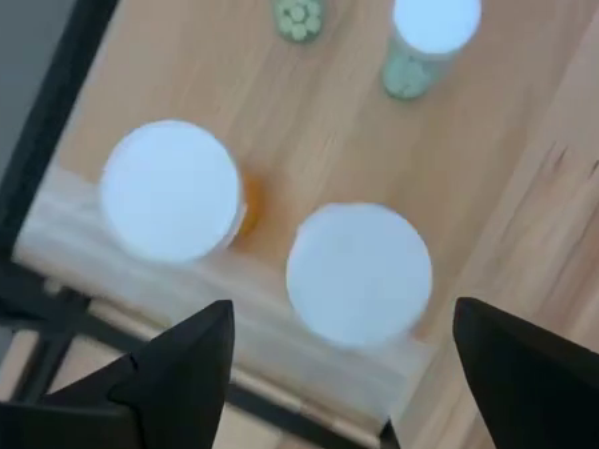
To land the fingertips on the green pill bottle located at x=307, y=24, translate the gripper 9 millimeters to the left, 81 millimeters up and 109 millimeters forward.
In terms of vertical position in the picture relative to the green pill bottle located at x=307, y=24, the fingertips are further down.
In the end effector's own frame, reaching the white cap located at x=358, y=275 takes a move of 4 millimeters to the right, 9 millimeters up and 8 millimeters forward.
